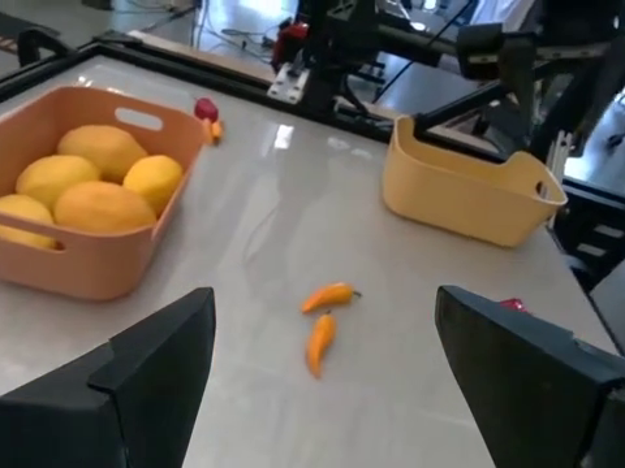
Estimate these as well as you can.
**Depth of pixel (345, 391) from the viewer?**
Approx. 0.300 m

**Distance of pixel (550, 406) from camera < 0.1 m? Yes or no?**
Yes

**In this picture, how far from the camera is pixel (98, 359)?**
Approx. 0.065 m

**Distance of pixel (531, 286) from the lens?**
Approx. 0.477 m

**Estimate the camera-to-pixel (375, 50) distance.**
Approx. 0.637 m

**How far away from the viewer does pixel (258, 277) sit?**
Approx. 0.364 m

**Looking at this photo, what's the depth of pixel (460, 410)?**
Approx. 0.317 m

